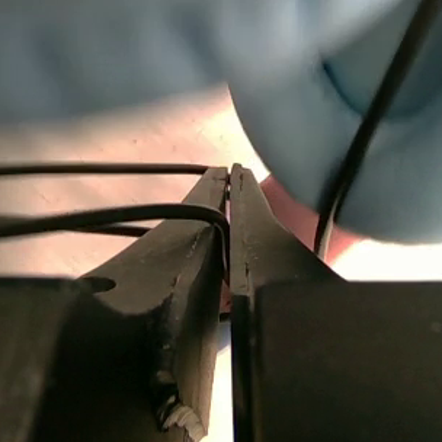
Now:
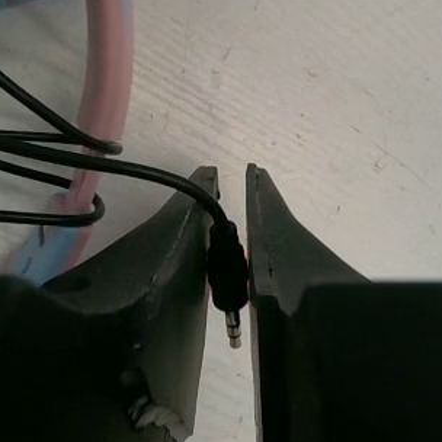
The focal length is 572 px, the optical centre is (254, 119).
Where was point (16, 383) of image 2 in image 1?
on the gripper
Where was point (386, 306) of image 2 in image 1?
on the gripper
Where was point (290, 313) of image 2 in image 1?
on the gripper
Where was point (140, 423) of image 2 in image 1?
on the gripper
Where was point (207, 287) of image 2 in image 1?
on the gripper
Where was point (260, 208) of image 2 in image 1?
on the gripper
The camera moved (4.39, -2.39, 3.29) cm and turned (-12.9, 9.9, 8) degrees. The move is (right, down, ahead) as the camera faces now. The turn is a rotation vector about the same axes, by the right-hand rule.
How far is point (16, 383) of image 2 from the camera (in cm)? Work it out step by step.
In image 1: it moves with the camera, so can't triangulate
Depth ≈ 3.4 cm
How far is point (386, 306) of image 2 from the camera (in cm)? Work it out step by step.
In image 1: it moves with the camera, so can't triangulate
Depth ≈ 3.4 cm
